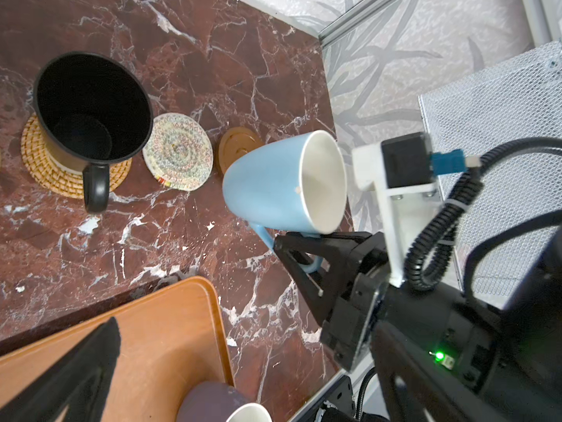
the light-blue cup longest dimension: 4.7 in
the light-blue cup physical width: 3.0 in
spatial distance the tray at pixel <174, 348> to the light-blue cup at pixel <286, 182>: 10.0 in
